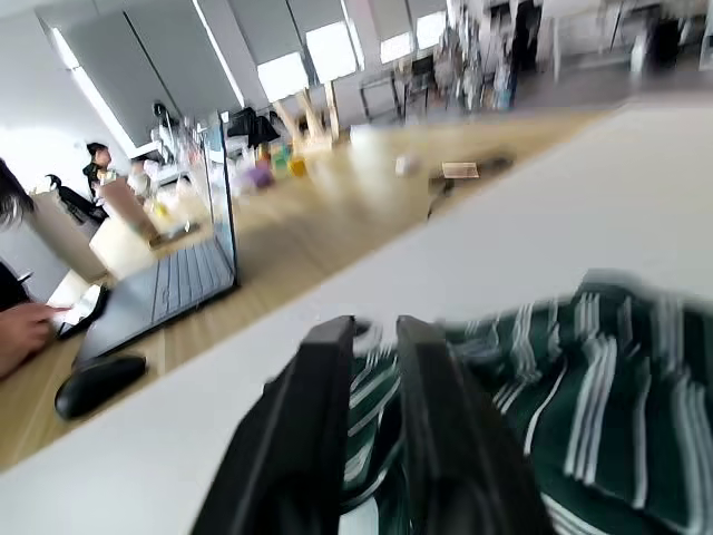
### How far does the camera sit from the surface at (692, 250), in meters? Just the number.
0.280

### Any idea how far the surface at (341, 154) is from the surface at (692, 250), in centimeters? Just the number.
91.1

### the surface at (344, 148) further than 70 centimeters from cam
yes

